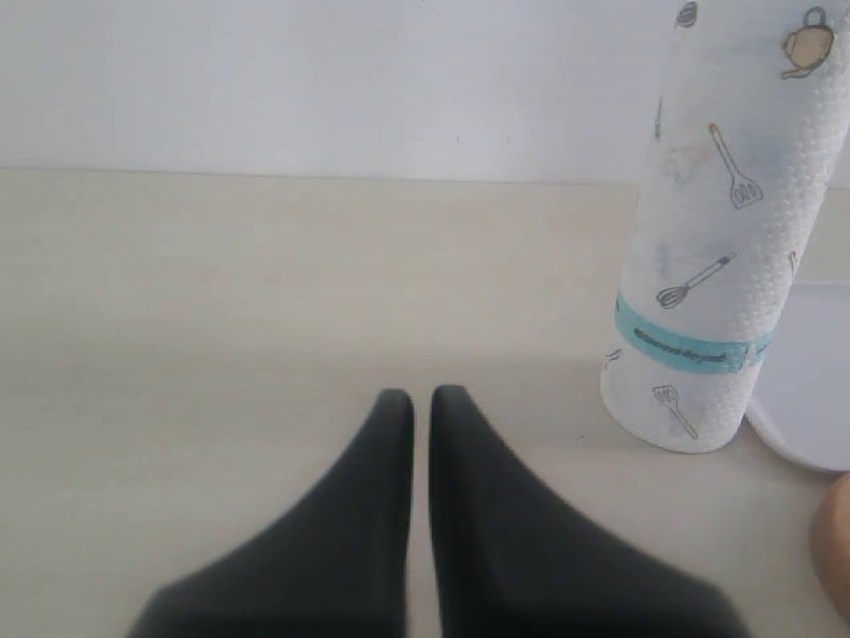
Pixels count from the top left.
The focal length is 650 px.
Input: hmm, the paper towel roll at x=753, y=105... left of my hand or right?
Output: right
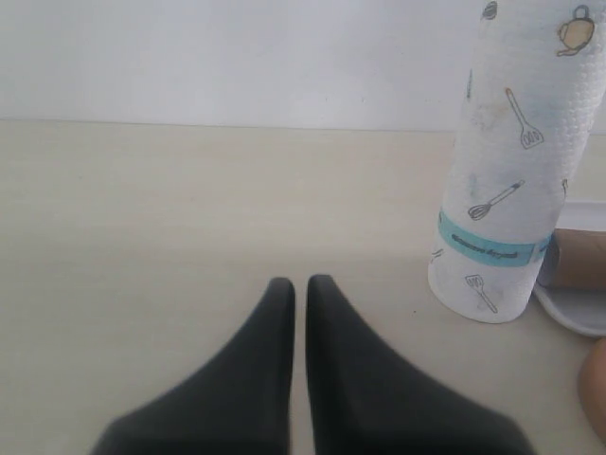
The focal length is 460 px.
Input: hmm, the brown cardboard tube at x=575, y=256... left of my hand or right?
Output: right
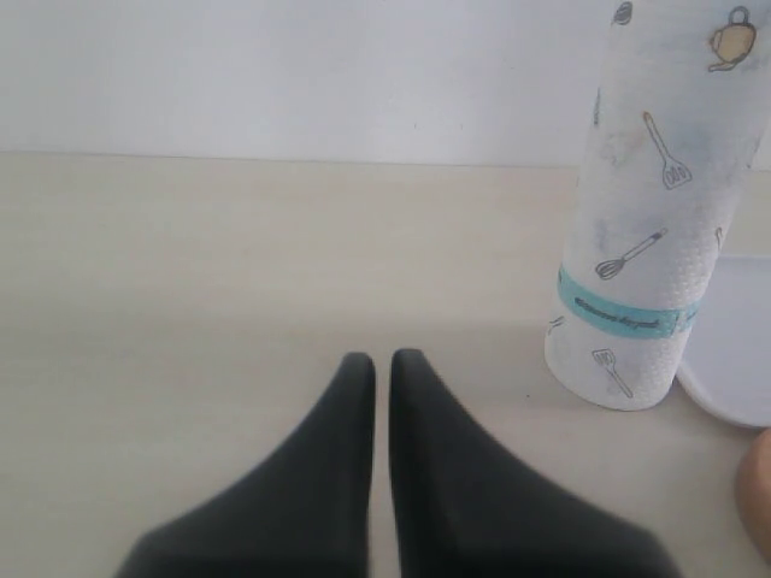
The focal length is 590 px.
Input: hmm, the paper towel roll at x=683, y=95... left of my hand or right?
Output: right
